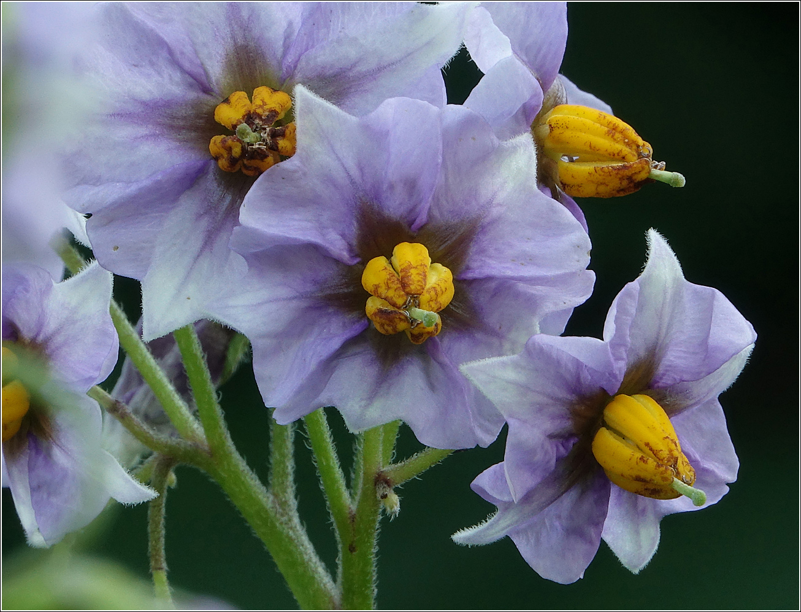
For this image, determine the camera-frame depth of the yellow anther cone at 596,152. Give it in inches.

The yellow anther cone at 596,152 sits 4.1 in from the camera.

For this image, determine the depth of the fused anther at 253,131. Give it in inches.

The fused anther at 253,131 sits 3.9 in from the camera.

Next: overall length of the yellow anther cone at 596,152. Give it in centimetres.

From one end to the other, the yellow anther cone at 596,152 is roughly 1.3 cm.

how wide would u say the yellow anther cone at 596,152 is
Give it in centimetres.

Measured across, the yellow anther cone at 596,152 comes to 0.7 cm.

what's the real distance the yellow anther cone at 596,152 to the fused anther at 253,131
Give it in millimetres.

The direct distance between the yellow anther cone at 596,152 and the fused anther at 253,131 works out to 27 mm.

